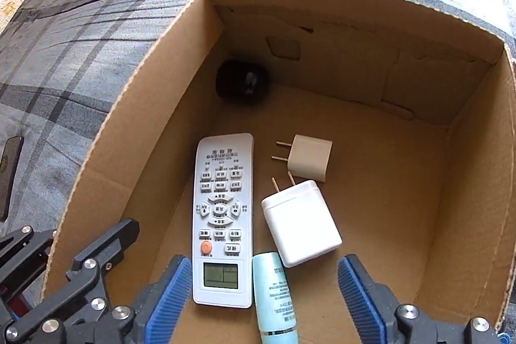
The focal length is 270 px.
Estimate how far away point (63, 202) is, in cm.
25.5
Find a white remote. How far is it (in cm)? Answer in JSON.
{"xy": [223, 217], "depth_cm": 19.6}
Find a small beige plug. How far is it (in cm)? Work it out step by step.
Location: (309, 158)
Edges: (297, 175), (305, 136)
Apparent size = sqrt((305 - 297)**2 + (175 - 136)**2) = 40 px
Physical size ~ 3.0 cm
Depth = focal length * physical size / apparent size = 270 * 3.0 / 40 = 20.2 cm
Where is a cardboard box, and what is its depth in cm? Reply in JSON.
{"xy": [133, 131], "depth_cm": 14.7}
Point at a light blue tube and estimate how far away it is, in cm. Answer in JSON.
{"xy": [275, 311], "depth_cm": 16.5}
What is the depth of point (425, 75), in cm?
15.7
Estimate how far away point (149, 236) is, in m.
0.199
